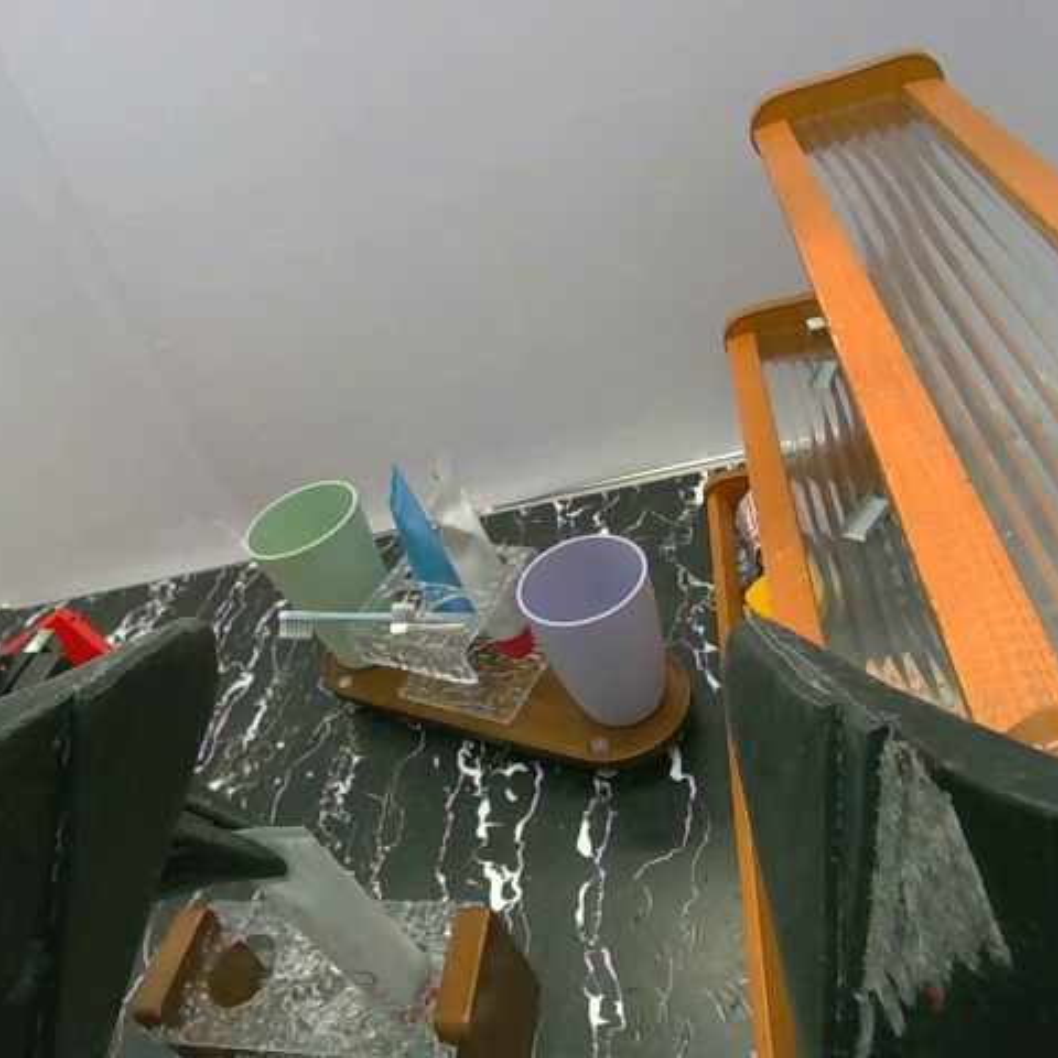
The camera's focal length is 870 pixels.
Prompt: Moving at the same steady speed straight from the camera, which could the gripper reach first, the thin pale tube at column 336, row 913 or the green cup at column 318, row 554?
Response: The thin pale tube

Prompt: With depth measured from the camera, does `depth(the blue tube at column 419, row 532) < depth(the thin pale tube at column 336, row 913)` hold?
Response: No

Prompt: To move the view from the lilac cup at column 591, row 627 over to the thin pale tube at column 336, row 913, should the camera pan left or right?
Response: Left

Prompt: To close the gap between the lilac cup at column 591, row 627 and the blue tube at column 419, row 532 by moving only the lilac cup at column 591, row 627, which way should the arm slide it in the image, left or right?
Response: Left

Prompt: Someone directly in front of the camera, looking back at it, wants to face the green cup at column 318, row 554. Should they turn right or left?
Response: Right

